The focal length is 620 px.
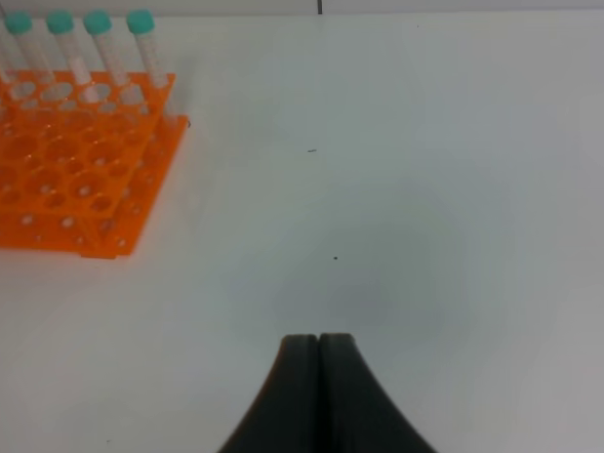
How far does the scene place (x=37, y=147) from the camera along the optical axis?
499 mm

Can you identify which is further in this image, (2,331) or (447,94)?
(447,94)

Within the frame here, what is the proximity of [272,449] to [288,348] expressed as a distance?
0.029 metres

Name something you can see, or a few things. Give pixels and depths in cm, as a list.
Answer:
- white table [427, 178]: 52.6 cm
- rack [58, 178]: 47.2 cm

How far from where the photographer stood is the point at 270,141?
571 millimetres

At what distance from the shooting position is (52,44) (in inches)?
27.67

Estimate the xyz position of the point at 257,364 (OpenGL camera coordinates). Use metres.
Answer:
(-0.030, -0.093, -0.424)

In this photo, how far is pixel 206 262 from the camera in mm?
484

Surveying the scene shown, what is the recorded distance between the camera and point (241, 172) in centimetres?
54.6

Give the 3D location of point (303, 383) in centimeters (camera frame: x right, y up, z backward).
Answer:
(0.0, -2.4, -9.6)

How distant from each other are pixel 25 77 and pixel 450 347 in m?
0.438

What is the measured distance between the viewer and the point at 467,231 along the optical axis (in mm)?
487

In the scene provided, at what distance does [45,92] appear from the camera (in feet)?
1.818

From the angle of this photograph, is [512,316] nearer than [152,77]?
Yes

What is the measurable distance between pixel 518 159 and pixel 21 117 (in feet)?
1.397

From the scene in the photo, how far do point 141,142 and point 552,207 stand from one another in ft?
1.080

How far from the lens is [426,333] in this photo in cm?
43.0

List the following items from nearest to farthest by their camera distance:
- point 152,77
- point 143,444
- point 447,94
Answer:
point 143,444 → point 152,77 → point 447,94
